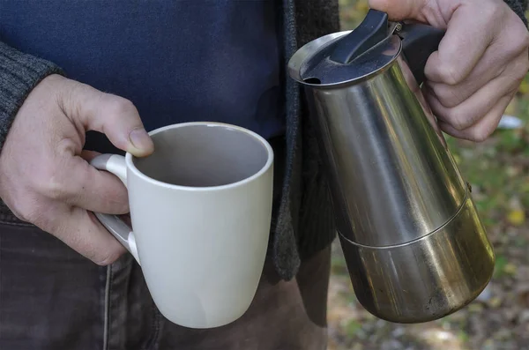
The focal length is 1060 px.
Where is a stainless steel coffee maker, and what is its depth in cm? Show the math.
Location: (391, 171)
Edges: (352, 31), (436, 316)
Size in pixels = √((436 − 352)² + (316 − 31)²) = 297 px
Real size ≈ 17.7 cm
Distance from the camera = focal length × real size / size in pixels = 1060 × 17.7 / 297 = 63.2 cm
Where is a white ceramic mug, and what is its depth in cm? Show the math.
Location: (197, 218)
Edges: (193, 122), (204, 327)
Size in pixels = √((204 − 193)² + (327 − 122)²) = 205 px
Real size ≈ 11.7 cm
Distance from the camera = focal length × real size / size in pixels = 1060 × 11.7 / 205 = 60.5 cm
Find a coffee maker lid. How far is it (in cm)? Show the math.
Location: (347, 54)
Edges: (290, 76), (397, 35)
Size in pixels = √((397 − 290)² + (76 − 35)²) = 115 px
Real size ≈ 6.5 cm
Distance from the camera = focal length × real size / size in pixels = 1060 × 6.5 / 115 = 59.9 cm
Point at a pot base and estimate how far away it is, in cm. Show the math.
Location: (423, 271)
Edges: (354, 291), (492, 250)
Size in pixels = √((492 − 354)² + (291 − 250)²) = 144 px
Real size ≈ 8.8 cm
Distance from the camera = focal length × real size / size in pixels = 1060 × 8.8 / 144 = 64.8 cm
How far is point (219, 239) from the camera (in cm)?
58.3
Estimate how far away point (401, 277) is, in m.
0.642
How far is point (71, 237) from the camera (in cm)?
62.3
